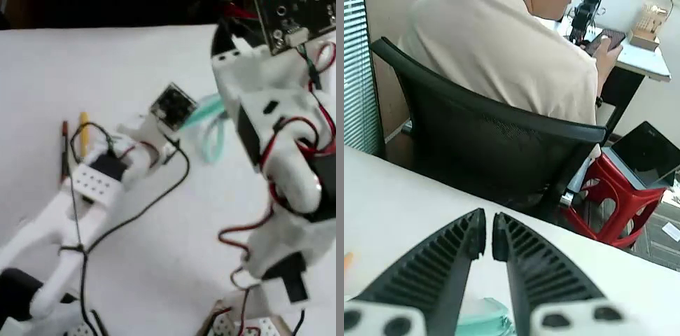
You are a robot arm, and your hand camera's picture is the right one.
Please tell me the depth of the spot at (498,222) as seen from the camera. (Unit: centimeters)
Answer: 13.2 centimeters.
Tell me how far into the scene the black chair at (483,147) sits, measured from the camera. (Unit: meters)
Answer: 0.689 meters.
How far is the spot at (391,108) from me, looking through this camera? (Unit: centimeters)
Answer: 137.9 centimeters.
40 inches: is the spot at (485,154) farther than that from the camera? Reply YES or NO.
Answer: NO.
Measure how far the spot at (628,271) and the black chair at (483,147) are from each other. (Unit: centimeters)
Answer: 37.3 centimeters.
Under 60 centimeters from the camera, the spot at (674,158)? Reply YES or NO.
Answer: NO.
